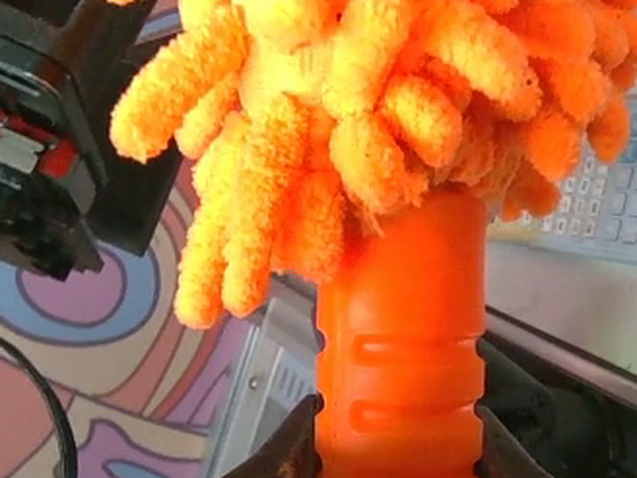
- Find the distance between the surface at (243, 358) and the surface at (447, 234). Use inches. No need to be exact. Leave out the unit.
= 21
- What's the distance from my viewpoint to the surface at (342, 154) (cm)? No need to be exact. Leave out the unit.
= 9
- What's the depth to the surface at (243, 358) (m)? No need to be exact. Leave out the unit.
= 0.61
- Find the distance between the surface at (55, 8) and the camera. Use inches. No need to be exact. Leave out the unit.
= 6
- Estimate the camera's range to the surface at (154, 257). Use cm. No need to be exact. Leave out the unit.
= 57
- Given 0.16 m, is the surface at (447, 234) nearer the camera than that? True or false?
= true
